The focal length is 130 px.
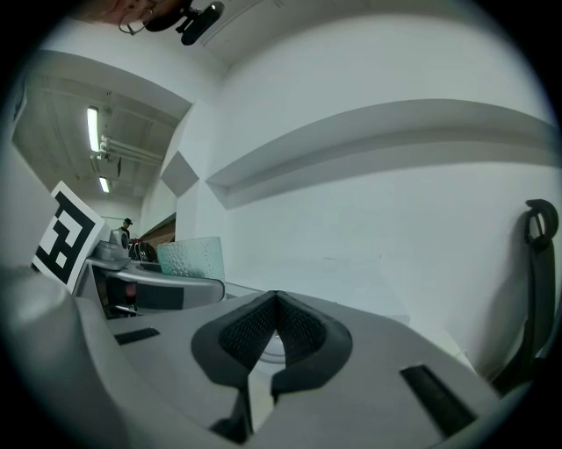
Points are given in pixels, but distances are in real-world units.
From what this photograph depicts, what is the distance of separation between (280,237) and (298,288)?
0.720 ft

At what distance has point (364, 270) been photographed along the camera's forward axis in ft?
1.25

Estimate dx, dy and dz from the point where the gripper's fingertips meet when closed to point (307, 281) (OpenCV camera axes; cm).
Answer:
(11.2, 16.0, 37.0)

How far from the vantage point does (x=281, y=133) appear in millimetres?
411

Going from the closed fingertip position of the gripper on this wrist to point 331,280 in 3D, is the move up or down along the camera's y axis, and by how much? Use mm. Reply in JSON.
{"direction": "down", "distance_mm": 142}

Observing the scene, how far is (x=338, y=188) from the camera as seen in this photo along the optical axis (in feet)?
1.48

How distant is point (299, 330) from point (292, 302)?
1.8 centimetres

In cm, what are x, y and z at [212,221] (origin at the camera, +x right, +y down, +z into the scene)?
(-37.3, -2.0, 69.1)

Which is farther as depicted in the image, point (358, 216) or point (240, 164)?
point (240, 164)

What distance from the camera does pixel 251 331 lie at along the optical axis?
0.07 metres

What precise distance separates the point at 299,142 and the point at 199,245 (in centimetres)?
49.2

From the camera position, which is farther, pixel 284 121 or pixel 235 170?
pixel 235 170

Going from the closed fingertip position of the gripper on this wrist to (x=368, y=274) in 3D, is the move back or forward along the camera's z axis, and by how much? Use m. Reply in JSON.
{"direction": "forward", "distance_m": 0.266}

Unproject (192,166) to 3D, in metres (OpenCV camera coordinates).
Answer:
(-0.478, -0.324, 0.616)

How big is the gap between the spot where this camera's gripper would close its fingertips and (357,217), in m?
0.41

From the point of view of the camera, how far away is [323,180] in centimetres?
48.3

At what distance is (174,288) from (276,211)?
516 mm

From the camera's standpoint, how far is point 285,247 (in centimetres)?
54.0

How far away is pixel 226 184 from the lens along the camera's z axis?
2.462 ft

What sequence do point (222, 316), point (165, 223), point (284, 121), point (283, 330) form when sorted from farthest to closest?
point (165, 223) > point (284, 121) > point (283, 330) > point (222, 316)

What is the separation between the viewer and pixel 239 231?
2.285ft

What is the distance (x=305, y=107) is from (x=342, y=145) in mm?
201

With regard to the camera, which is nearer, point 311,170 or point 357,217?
point 357,217

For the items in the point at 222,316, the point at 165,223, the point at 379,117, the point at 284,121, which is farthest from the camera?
the point at 165,223

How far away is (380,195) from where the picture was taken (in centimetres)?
37.5

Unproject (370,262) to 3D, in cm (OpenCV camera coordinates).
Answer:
(29.3, 12.2, 37.5)

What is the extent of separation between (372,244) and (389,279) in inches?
5.04
